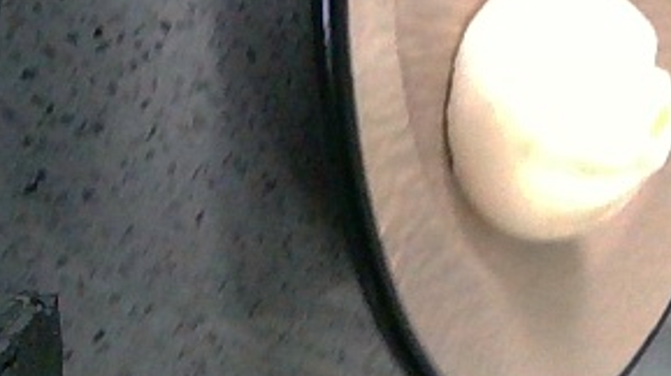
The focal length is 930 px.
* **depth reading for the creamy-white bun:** 18 cm.
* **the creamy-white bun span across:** 5 cm.
